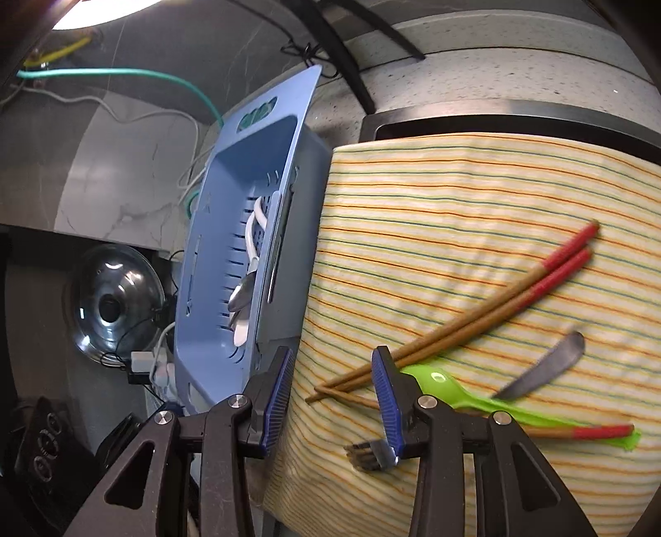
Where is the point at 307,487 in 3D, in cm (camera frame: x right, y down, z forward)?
(-2.2, 18.0, 17.6)

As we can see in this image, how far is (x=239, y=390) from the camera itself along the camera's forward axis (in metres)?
0.226

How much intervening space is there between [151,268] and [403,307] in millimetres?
606

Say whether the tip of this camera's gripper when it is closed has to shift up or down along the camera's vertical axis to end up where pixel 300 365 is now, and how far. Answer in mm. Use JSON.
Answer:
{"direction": "down", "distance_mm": 29}

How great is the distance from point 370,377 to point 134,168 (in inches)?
20.90

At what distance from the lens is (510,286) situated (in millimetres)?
110

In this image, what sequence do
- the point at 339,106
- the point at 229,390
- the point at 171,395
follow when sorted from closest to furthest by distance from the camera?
the point at 229,390 → the point at 339,106 → the point at 171,395

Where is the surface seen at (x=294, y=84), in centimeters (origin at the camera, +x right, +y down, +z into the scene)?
(-3.5, -18.9, 18.2)

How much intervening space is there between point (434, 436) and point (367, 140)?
253 millimetres

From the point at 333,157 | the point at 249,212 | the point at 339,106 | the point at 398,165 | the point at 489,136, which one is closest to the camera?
the point at 489,136

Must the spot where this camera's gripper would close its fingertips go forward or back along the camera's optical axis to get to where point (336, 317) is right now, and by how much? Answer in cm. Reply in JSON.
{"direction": "forward", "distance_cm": 5.3}

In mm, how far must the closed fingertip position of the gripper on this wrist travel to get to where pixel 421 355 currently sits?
51

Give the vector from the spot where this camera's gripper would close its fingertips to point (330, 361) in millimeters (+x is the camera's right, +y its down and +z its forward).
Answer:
(-2, 18, 52)

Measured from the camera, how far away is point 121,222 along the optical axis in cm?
34.8

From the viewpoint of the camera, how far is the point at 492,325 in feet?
0.387

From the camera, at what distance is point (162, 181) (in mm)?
396

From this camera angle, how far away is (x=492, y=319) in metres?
0.115

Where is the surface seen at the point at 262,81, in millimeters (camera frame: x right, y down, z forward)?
(-110, -326, 295)

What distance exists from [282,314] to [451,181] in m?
0.152

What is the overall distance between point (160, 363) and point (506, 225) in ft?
1.990

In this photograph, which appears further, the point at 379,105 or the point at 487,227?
the point at 379,105

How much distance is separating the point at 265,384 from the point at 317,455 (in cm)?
13.1

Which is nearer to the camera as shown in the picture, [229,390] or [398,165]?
[398,165]

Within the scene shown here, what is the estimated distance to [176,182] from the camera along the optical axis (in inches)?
16.60

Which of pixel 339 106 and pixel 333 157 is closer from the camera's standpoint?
pixel 333 157

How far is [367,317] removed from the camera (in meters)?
0.167

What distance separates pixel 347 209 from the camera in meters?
0.185
